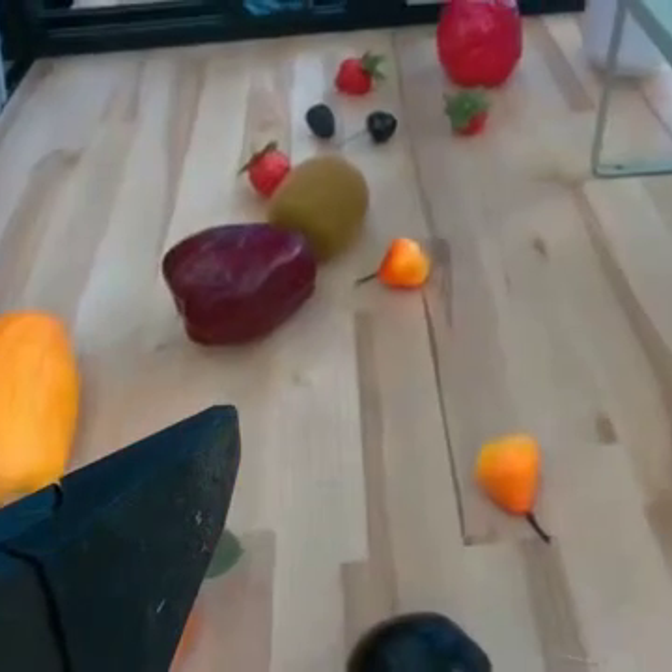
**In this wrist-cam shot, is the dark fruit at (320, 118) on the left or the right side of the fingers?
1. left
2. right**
1.

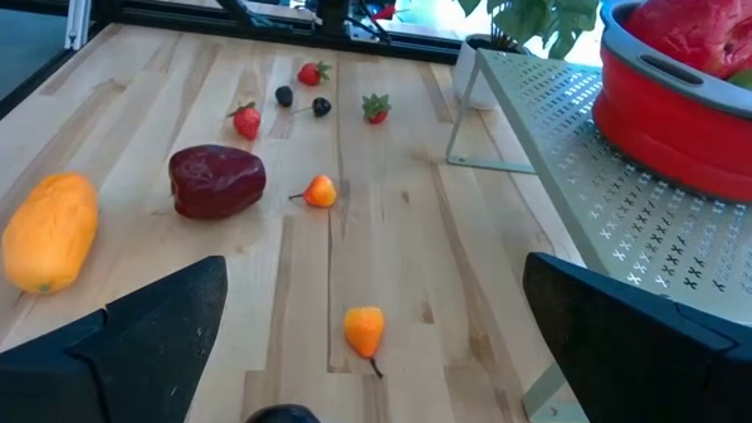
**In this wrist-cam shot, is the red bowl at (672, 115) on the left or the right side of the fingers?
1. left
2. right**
2.

